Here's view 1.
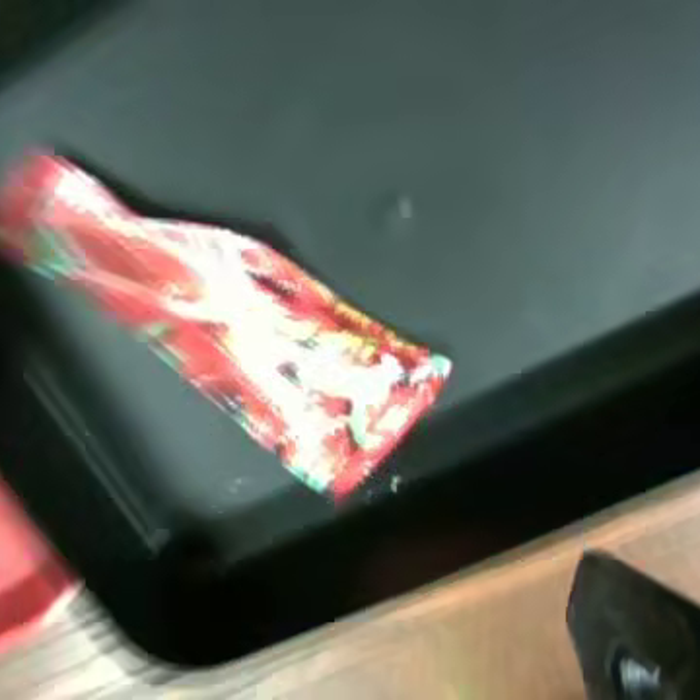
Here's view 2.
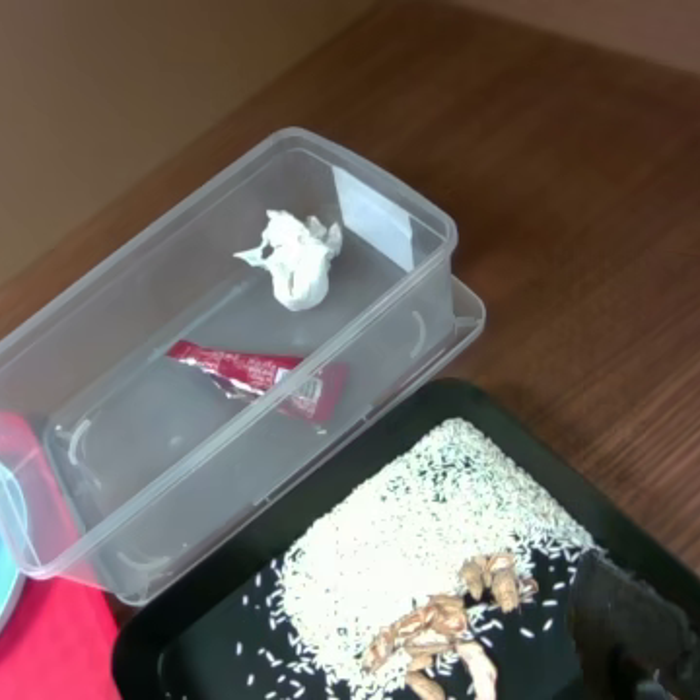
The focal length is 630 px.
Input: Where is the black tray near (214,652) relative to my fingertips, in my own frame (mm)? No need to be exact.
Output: Left: 32 millimeters, then down: 251 millimeters, then forward: 195 millimeters
